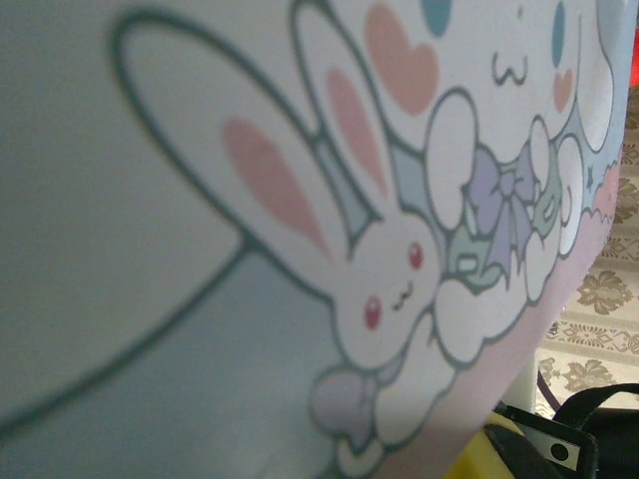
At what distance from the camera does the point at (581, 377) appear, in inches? Approximately 23.5 inches.
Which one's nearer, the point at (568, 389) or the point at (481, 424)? The point at (481, 424).
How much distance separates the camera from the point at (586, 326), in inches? Approximately 23.3 inches.
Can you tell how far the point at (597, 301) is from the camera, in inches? Approximately 23.1 inches.
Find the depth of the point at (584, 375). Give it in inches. Approximately 23.4 inches.
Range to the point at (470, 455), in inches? Approximately 2.3 inches.
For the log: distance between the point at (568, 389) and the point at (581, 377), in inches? Approximately 1.1 inches.
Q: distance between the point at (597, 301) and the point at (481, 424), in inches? Approximately 25.9 inches.
